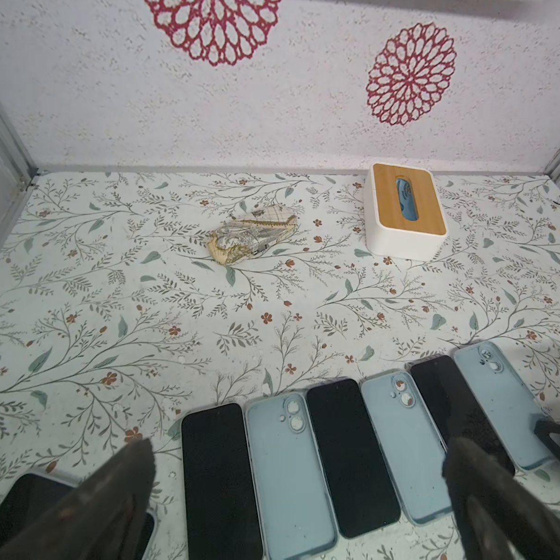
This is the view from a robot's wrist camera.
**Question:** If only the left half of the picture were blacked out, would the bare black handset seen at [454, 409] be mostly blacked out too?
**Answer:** No

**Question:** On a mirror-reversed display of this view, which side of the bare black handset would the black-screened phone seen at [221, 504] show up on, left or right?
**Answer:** Right

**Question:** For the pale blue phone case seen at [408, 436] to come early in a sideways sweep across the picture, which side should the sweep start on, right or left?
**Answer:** Right

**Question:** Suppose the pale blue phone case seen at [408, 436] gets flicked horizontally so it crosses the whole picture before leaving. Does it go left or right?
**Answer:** Left

